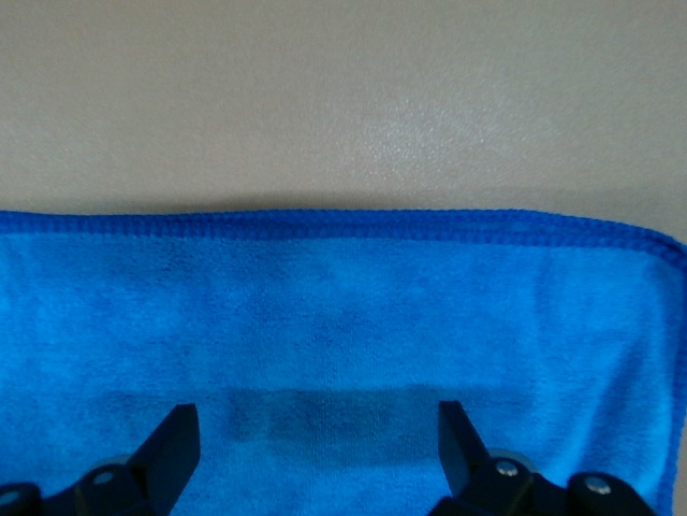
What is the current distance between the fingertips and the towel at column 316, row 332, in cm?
~3.2 cm
